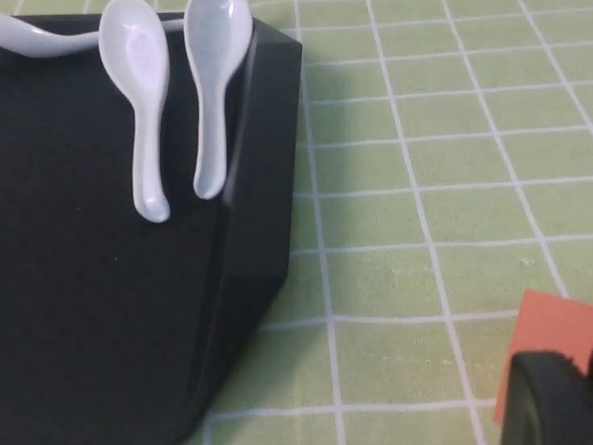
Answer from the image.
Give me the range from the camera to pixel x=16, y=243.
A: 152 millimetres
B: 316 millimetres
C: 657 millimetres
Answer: B: 316 millimetres
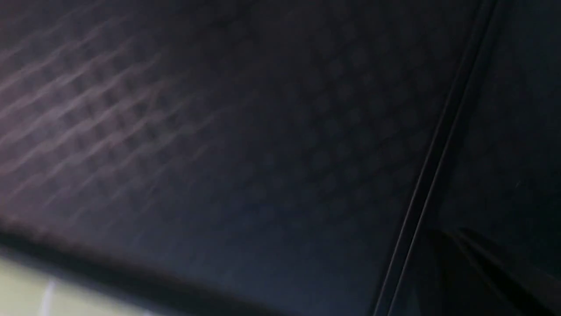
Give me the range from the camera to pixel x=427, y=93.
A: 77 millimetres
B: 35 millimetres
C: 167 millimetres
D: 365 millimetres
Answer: C: 167 millimetres
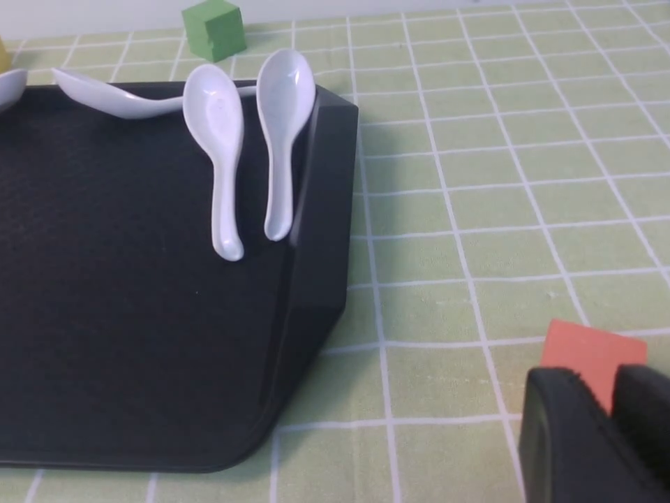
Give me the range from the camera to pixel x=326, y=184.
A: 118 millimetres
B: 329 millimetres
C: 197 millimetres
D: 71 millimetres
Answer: B: 329 millimetres
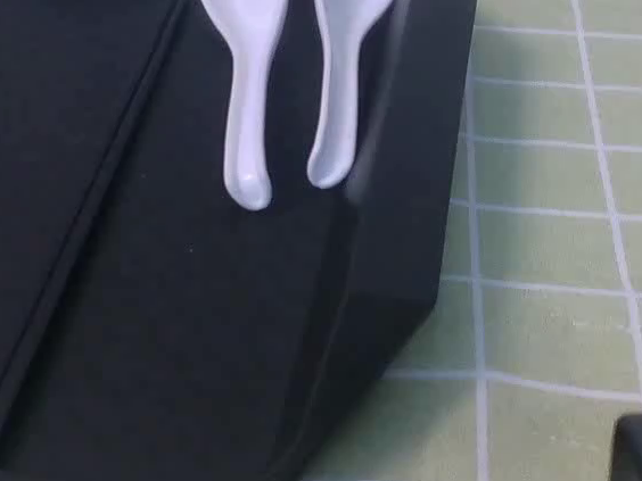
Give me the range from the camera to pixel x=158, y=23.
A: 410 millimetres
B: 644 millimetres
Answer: A: 410 millimetres
